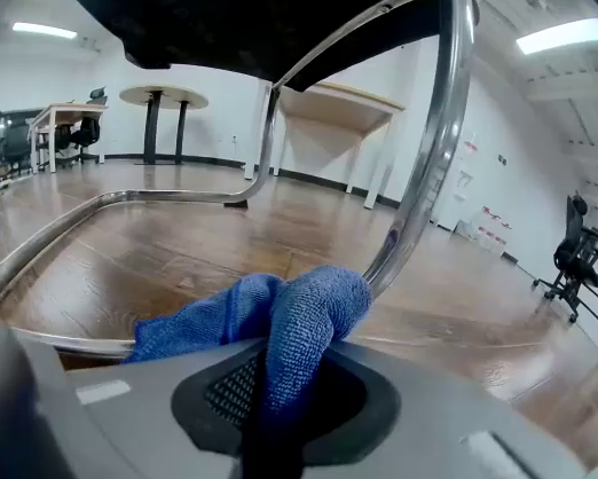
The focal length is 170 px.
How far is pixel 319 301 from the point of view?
0.256 ft

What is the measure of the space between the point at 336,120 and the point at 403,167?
0.955 meters

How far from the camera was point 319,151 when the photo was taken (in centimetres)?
194.7

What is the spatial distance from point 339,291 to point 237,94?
8.435ft

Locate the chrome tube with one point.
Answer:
(430, 170)

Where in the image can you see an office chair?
(573, 261)

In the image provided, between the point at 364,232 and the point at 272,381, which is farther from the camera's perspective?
the point at 364,232

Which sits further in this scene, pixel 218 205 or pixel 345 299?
pixel 218 205

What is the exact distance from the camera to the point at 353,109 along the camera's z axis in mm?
1120

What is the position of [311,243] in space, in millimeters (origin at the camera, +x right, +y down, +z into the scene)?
(27, 9, 386)

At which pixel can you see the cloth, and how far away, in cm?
(309, 307), 7.6 cm

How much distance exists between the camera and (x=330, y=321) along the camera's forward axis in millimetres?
79

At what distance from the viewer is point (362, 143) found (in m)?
1.850

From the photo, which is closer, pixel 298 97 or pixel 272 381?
pixel 272 381

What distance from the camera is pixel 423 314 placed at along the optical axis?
9.18 inches

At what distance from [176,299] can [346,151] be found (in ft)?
7.181

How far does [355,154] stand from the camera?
190.8cm

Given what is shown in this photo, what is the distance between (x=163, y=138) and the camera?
1876 mm

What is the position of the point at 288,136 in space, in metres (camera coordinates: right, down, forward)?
(-0.120, -1.226, 1.907)

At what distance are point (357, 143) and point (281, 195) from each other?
156.7cm
